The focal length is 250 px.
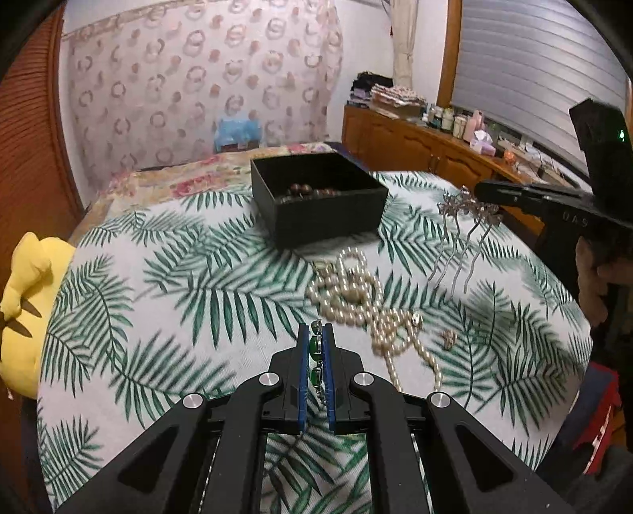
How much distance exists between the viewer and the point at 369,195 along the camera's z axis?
24.9cm

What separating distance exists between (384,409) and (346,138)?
2.421 meters

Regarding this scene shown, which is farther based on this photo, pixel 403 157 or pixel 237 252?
pixel 403 157

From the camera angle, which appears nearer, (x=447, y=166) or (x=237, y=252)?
(x=237, y=252)

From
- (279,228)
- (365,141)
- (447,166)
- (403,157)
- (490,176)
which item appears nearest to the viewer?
(279,228)

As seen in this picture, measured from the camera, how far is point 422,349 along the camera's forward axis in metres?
0.175

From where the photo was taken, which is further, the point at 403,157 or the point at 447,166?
the point at 403,157

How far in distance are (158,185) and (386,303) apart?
1.245 meters

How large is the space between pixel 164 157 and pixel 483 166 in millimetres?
2240

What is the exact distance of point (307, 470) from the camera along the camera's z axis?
10.6 cm

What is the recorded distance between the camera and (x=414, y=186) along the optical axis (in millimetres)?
417

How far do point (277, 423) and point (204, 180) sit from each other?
119.2 cm

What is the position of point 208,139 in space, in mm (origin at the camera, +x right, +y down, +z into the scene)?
(-881, -978, 1733)

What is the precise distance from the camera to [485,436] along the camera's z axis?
0.040m

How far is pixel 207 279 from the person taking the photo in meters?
0.216

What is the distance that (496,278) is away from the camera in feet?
0.817

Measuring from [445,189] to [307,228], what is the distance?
338 millimetres

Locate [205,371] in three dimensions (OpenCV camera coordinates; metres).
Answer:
(-0.080, 0.081, 0.150)

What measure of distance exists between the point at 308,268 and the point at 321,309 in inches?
1.96

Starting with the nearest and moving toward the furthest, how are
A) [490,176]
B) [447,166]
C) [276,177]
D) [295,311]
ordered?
[295,311]
[276,177]
[490,176]
[447,166]

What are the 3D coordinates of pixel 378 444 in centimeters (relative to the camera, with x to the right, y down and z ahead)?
(1.5, 4.5, 4.5)

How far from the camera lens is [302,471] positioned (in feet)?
0.346

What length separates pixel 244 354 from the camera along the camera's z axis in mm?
165
